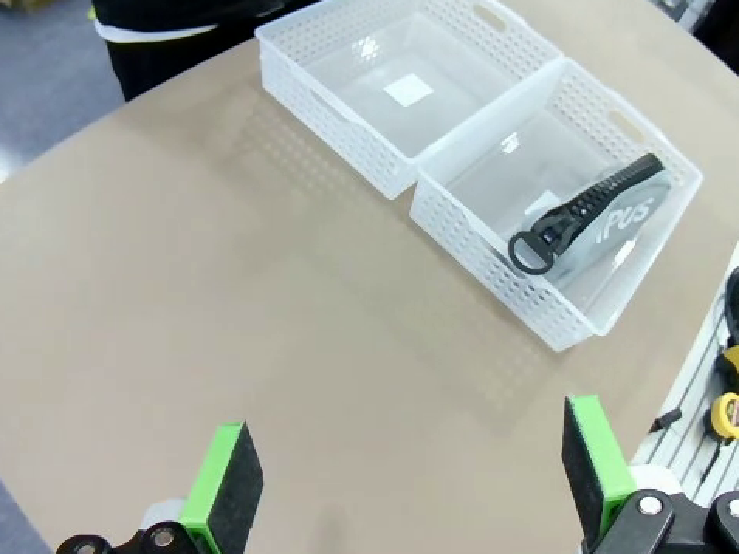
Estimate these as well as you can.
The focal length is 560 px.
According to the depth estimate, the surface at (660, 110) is 0.725 m from the camera.
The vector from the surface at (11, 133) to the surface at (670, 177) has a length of 1.821 m.
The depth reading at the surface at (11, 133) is 1.530 m.
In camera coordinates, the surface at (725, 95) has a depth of 0.806 m.
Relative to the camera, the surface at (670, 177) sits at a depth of 0.589 m.
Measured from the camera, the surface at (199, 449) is 0.397 m away.
